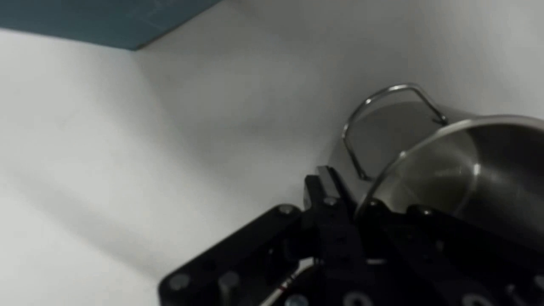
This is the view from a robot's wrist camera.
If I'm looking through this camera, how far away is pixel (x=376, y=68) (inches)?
Pixel (x=376, y=68) is at a depth of 6.8 inches.
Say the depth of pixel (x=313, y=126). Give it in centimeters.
From the lens, pixel (x=313, y=126) is about 18.1 centimeters away.
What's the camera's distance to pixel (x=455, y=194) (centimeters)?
Pixel (x=455, y=194) sits 18.6 centimeters from the camera.
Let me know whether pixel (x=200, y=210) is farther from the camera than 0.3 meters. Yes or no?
no
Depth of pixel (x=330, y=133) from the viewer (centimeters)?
The z-distance from the camera to pixel (x=330, y=133) is 18.3 centimeters.
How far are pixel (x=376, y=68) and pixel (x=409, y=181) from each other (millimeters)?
Between pixel (x=376, y=68) and pixel (x=409, y=181), the distance is 68 millimeters.
